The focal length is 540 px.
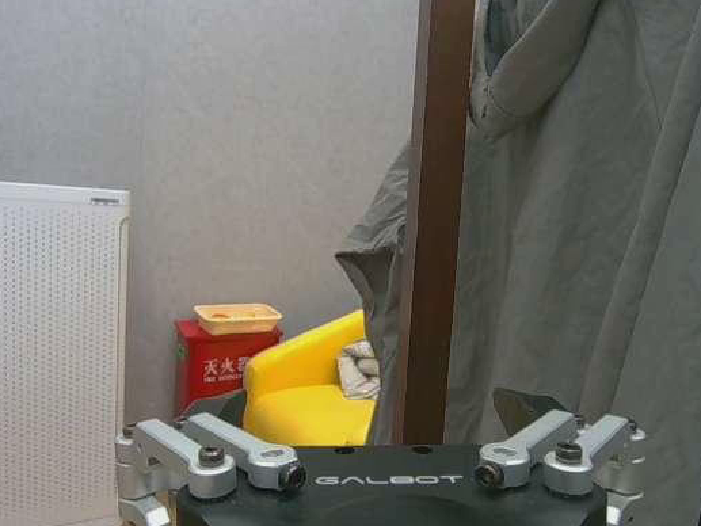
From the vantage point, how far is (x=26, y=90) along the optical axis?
1694mm

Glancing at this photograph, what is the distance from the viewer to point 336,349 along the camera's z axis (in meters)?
2.027

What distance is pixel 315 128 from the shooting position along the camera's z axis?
220.0cm

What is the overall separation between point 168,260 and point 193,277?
109 mm

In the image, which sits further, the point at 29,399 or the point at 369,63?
the point at 369,63

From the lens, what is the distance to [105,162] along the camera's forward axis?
182.8cm

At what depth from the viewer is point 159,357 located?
1988 millimetres

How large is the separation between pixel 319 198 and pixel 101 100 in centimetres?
88.1

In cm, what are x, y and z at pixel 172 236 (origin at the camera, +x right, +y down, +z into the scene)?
(-65.2, -9.6, 196.6)

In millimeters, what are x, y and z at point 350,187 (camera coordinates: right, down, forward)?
(0, -320, 2310)

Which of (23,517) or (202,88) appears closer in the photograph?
(23,517)

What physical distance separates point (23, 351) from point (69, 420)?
0.240 m

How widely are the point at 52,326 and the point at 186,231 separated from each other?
2.122 ft

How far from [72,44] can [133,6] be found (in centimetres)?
24.4

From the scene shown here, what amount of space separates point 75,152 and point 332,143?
97.4 cm

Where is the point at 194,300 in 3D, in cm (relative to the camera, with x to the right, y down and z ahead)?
(-59.2, 14.3, 203.0)

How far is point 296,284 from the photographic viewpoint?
223.4 centimetres

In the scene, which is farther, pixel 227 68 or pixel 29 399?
pixel 227 68

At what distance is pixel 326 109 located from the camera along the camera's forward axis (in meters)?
2.215

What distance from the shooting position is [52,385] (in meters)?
1.469

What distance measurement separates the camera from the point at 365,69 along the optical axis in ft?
7.494
